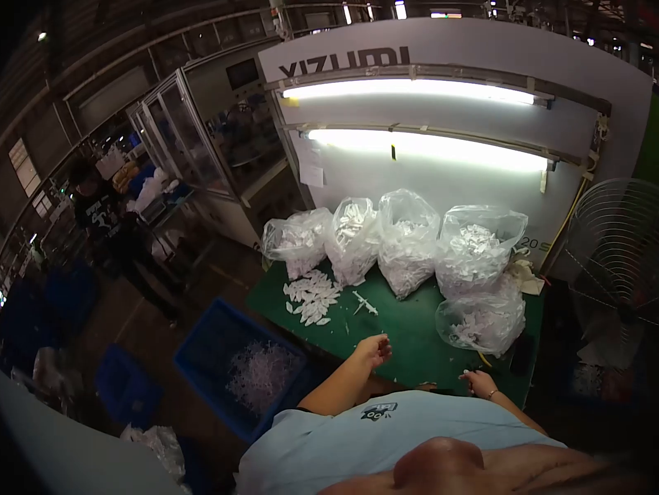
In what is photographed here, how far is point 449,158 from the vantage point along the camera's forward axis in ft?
2.466

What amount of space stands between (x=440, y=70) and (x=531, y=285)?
2.684 ft

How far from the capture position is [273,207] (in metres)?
2.049

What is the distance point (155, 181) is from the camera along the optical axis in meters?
2.496

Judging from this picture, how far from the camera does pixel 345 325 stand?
3.011 ft

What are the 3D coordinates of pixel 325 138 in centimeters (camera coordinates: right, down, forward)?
(-2.2, -42.2, 92.0)

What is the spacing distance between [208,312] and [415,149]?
5.344 feet

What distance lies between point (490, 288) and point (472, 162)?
444 millimetres

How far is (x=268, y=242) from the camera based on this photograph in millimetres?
958

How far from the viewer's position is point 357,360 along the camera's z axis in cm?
53.5

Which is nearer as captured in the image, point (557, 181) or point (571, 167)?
point (571, 167)

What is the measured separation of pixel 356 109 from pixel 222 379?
1913mm

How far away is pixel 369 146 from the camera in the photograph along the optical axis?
2.742 feet

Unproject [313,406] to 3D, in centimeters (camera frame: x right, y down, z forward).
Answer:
(-3.9, 32.8, 45.1)

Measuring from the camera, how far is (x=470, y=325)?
0.717m

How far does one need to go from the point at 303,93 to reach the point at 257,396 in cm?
168.1

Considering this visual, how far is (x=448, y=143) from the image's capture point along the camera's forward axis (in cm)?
73.2

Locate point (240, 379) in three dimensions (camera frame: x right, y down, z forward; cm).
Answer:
(-68.2, 97.6, 161.4)

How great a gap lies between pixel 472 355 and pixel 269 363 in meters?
1.092
